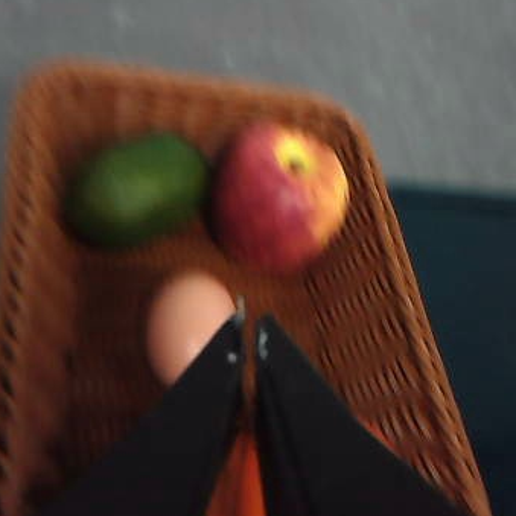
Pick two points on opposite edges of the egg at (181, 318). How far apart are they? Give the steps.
True span ≈ 4.8 cm
Edges: (149, 356), (215, 280)
Span in the image = √((215 − 149)² + (356 − 280)²) = 101 px
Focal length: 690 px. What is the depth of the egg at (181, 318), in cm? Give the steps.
Distance = focal length × true span / span in the image = 690 × 4.8 / 101 = 32.8 cm
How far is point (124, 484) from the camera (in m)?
0.08
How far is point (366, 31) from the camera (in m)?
0.59
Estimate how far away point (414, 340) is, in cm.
33.0
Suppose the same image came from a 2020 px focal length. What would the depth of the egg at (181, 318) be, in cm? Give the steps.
Distance = focal length × true span / span in the image = 2020 × 4.8 / 101 = 96.0 cm
